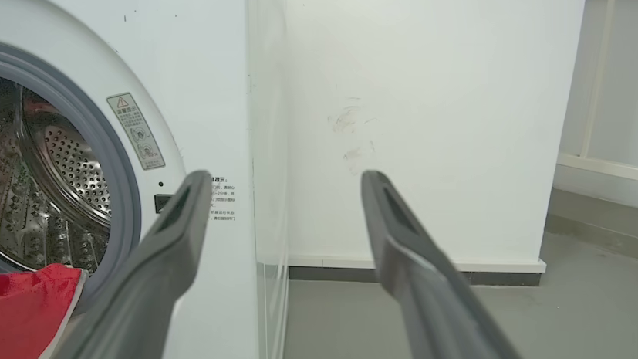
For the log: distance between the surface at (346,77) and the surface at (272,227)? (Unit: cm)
Roughly 52.2 centimetres in a straight line.
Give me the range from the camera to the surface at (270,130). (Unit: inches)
I'd estimate 19.9 inches.
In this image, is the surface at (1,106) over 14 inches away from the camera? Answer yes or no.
Yes
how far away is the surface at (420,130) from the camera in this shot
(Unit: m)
Its depth is about 0.980 metres.
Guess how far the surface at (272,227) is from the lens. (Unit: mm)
Looks like 549 millimetres.
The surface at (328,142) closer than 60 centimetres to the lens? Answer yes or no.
No
